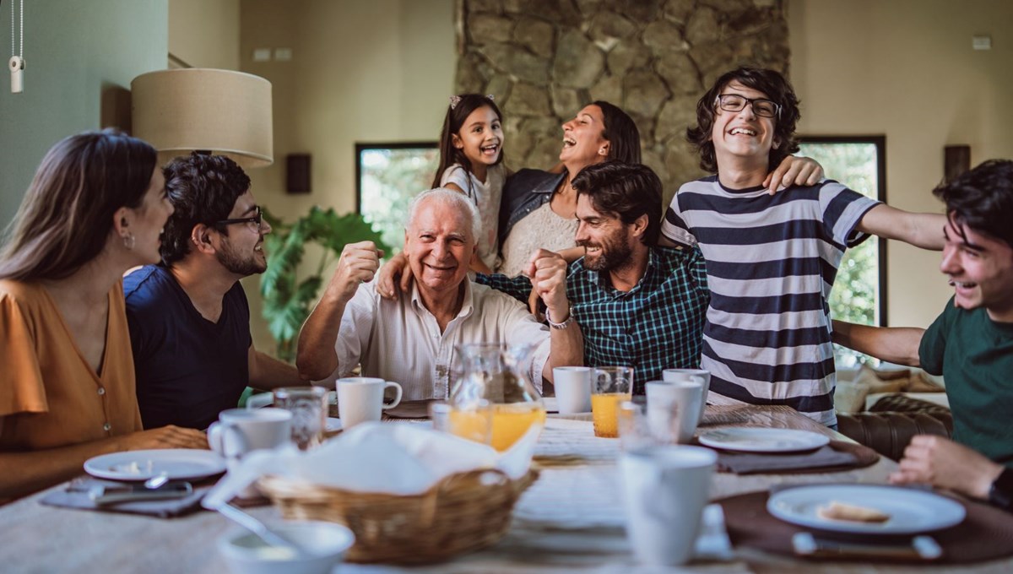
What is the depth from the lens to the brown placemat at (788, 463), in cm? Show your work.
Edges: (717, 466), (876, 453)
True span across the line of sight ~ 22.3 cm
Span in the image = sqrt((876 - 717)**2 + (466 - 453)**2) = 160 px
Focal length ~ 870 px
Depth = focal length * true span / span in the image = 870 * 22.3 / 160 = 121.3 cm
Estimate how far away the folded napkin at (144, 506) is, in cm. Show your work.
Edges: (47, 493), (201, 501)
True span across the line of sight ~ 18.2 cm
Span in the image = sqrt((201 - 47)**2 + (501 - 493)**2) = 154 px
Depth = focal length * true span / span in the image = 870 * 18.2 / 154 = 102.8 cm
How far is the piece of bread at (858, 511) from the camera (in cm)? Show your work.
Edges: (819, 508), (888, 519)
True span across the line of sight ~ 7.4 cm
Span in the image = sqrt((888 - 819)**2 + (519 - 508)**2) = 70 px
Depth = focal length * true span / span in the image = 870 * 7.4 / 70 = 92.0 cm
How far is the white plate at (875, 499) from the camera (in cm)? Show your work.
Edges: (766, 505), (966, 514)
True span across the line of sight ~ 22.1 cm
Span in the image = sqrt((966 - 766)**2 + (514 - 505)**2) = 200 px
Depth = focal length * true span / span in the image = 870 * 22.1 / 200 = 96.1 cm
